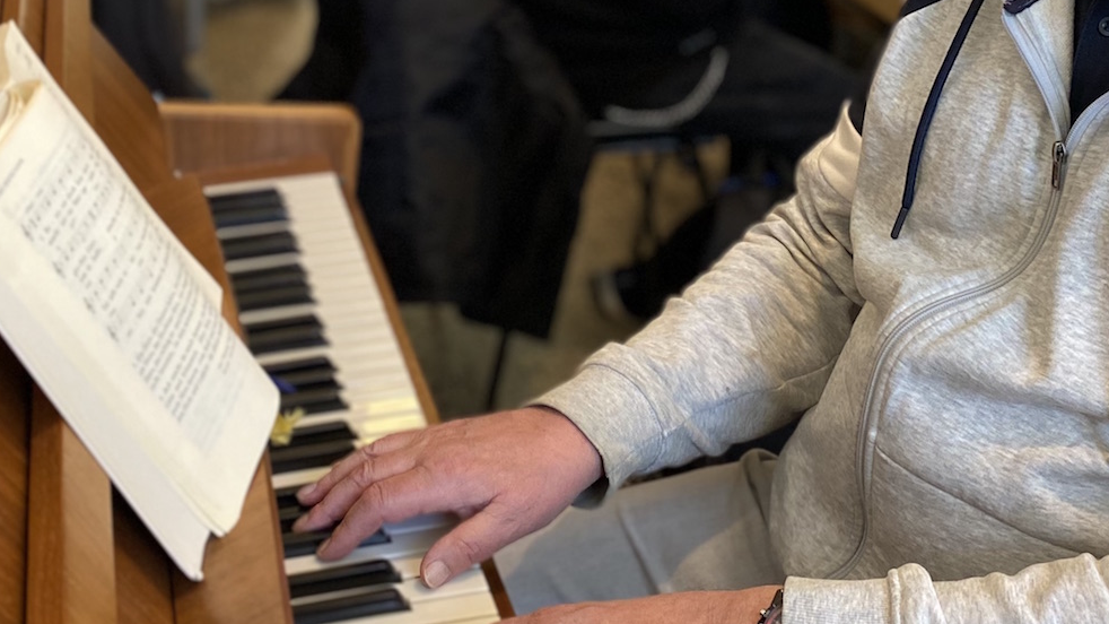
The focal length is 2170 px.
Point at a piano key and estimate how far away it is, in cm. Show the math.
Pixel: (407, 614)
Edges: (294, 621), (495, 605)
Span in the image = √((495 - 294)² + (621 - 605)²) = 202 px
Actual span ≈ 11.8 cm
Depth = focal length × actual span / span in the image = 2170 × 11.8 / 202 = 126.8 cm
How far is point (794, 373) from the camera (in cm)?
141.2
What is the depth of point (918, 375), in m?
1.24
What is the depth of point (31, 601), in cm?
103.0
